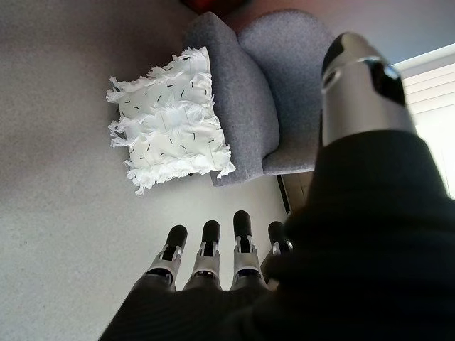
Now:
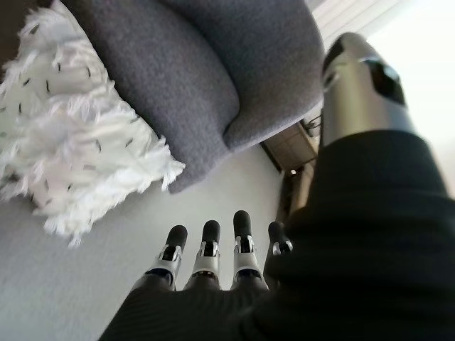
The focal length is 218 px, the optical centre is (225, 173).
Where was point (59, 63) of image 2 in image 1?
[192, 82]
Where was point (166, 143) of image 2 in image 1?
[230, 150]
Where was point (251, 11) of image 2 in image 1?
[310, 83]
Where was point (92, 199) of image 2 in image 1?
[171, 167]
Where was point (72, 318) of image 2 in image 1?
[120, 242]
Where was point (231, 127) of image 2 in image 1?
[270, 156]
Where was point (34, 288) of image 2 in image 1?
[108, 210]
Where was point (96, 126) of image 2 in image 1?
[198, 124]
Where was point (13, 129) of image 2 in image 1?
[148, 108]
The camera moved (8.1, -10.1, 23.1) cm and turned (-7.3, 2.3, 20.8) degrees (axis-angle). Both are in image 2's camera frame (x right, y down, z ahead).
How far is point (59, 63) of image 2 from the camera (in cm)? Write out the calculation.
Same point in image 1: (192, 82)
Lens distortion: small
Corrected for the turn = (192, 82) rotated by (7.3, -2.3, -20.8) degrees = (143, 68)
Parallax in x = 143 - 59 = 84 px
Pixels from centre = 143 - 225 = -82 px
Depth = (focal length * move right - pixels from centre * move ahead) / parallax = (218 * 8.1 - (-82) * 23.1) / 84 = (1765.8 - (-1894.2)) / 84 = 3660 / 84 = 43.6 cm
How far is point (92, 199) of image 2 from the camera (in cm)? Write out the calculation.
Same point in image 1: (171, 167)
Lens distortion: small
Corrected for the turn = (171, 167) rotated by (7.3, -2.3, -20.8) degrees = (158, 161)
Parallax in x = 158 - 92 = 66 px
Pixels from centre = 158 - 225 = -67 px
Depth = (focal length * move right - pixels from centre * move ahead) / parallax = (218 * 8.1 - (-67) * 23.1) / 66 = (1765.8 - (-1547.7)) / 66 = 3313.5 / 66 = 50.2 cm
